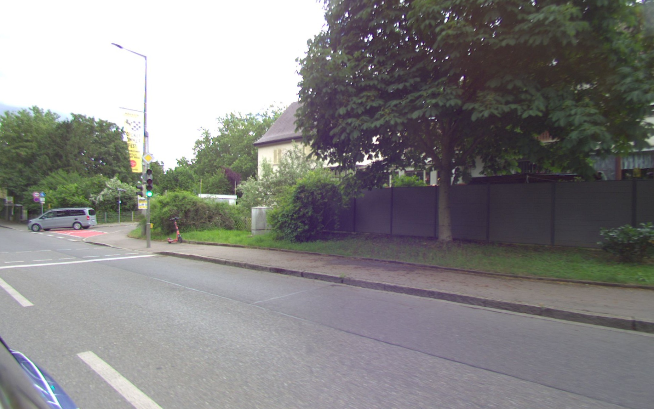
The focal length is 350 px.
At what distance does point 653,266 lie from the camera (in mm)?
7543

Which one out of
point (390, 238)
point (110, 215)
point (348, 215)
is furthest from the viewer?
point (110, 215)

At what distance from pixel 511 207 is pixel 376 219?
5105 millimetres

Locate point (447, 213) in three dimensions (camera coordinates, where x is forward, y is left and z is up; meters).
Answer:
(10.95, -3.74, -0.26)

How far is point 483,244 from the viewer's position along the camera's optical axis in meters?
11.1

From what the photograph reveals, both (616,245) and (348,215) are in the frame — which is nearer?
(616,245)

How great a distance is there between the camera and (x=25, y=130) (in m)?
44.9

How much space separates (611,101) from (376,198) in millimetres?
8038

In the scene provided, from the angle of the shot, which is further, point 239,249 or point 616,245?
point 239,249

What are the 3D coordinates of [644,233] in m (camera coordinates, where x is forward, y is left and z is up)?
(8.07, -7.21, -0.64)

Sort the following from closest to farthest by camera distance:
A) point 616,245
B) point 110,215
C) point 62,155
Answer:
point 616,245 < point 110,215 < point 62,155

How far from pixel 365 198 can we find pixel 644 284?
378 inches

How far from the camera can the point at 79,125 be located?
5042cm

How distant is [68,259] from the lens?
12.4m

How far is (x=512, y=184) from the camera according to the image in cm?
1121

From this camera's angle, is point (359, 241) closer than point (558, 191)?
No

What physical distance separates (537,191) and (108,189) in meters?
39.6

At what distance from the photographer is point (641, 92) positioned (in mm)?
6558

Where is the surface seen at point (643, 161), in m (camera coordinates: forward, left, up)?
(14.76, -13.15, 1.74)

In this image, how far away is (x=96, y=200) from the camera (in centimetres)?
3621

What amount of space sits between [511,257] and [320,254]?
545cm

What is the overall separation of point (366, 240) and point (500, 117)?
612cm

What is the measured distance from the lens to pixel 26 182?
140 ft
